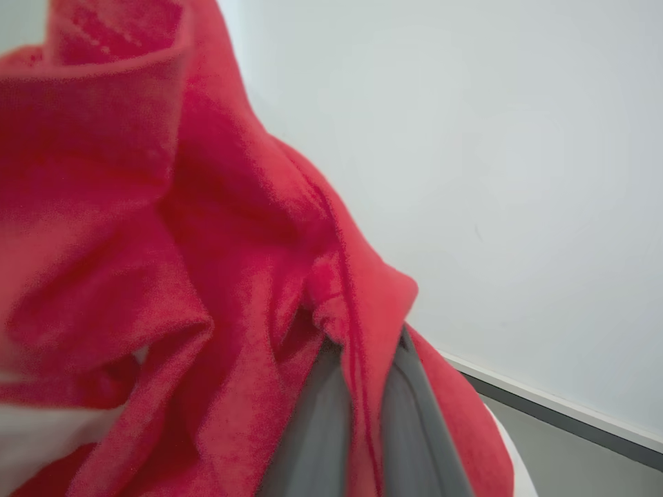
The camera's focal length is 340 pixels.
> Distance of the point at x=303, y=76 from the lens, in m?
About 0.763 m
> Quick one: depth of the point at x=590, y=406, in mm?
About 543 mm
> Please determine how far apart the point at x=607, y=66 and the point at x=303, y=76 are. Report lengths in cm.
About 56.3 cm
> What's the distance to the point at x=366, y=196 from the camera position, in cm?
About 75.4 cm
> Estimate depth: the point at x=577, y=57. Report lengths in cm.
About 41.8 cm
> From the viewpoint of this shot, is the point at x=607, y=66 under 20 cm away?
No
